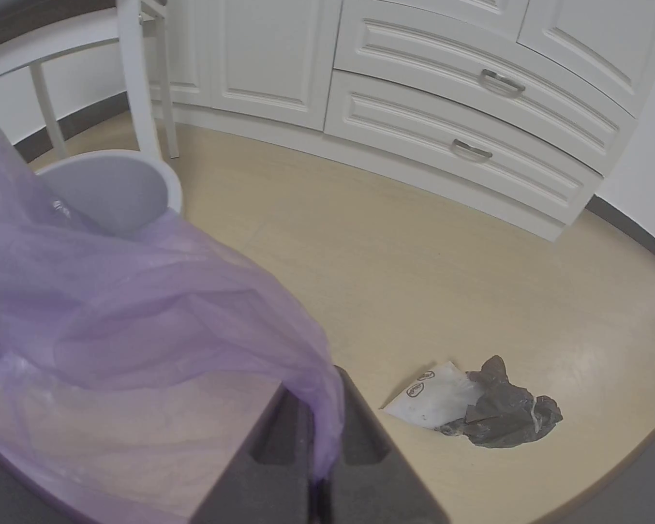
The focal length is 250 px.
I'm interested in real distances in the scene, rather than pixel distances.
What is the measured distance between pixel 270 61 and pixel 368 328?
0.693 m

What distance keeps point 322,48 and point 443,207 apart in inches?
20.54

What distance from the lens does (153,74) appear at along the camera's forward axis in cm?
64.1

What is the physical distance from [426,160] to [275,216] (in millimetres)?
429

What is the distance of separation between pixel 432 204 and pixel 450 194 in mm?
82

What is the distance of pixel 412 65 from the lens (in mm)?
456

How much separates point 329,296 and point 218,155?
1.779 feet

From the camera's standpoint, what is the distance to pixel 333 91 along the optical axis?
1.840ft

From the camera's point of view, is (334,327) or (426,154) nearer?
(334,327)

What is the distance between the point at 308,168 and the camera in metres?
0.675

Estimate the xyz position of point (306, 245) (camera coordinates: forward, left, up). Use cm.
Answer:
(48.1, 3.9, 3.2)

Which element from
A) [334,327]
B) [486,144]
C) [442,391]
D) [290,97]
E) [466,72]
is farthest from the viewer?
[290,97]

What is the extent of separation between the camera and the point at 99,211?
0.673 feet

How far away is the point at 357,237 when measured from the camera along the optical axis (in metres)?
0.517

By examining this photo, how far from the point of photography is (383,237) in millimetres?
528

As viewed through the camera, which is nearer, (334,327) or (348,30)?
(334,327)

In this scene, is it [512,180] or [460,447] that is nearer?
[460,447]

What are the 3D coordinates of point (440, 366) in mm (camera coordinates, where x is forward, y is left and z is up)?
(323, -156, -146)

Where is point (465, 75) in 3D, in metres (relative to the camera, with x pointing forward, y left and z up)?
(0.431, -0.316, 0.405)

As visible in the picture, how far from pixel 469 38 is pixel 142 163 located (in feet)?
2.098

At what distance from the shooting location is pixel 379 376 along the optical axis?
33.9 centimetres

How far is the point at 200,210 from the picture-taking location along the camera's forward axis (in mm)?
495

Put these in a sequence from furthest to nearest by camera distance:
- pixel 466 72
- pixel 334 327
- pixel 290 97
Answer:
pixel 290 97
pixel 466 72
pixel 334 327
